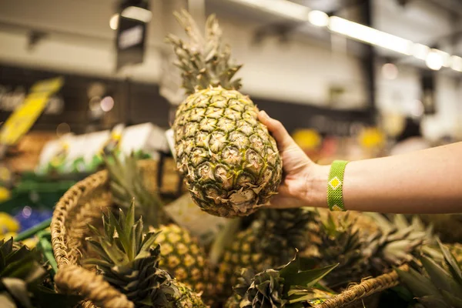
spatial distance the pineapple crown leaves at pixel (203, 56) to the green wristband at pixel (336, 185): 10.0 inches
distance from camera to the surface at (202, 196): 22.0 inches
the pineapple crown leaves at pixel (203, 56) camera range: 26.1 inches
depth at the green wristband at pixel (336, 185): 23.7 inches
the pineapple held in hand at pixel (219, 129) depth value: 21.8 inches
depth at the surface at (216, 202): 21.7 inches
